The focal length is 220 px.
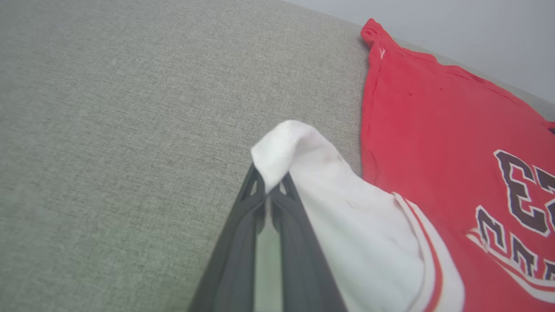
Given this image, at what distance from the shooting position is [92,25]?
0.196 meters

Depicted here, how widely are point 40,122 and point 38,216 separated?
67 mm

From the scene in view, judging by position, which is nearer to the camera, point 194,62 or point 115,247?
point 115,247

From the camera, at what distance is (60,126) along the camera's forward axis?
139mm

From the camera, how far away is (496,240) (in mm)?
158

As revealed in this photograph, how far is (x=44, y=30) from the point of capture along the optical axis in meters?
0.183

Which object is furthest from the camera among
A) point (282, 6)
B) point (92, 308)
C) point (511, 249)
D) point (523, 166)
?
point (282, 6)

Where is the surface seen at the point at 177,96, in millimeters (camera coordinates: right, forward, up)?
(-77, 168, 46)

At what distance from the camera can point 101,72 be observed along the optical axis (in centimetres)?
16.7

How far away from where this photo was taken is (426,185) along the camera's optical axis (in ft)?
0.557

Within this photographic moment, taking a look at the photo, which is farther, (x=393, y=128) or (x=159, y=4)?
(x=159, y=4)

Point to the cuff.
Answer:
(282, 138)

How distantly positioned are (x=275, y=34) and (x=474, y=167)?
0.236 metres

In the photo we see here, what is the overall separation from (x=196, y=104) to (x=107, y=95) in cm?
6.3

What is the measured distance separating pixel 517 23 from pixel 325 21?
1.377ft

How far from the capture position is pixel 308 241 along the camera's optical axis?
0.211 ft

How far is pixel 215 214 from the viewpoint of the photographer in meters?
0.131

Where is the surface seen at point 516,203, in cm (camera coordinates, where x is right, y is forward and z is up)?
(20.3, 18.1, -4.0)
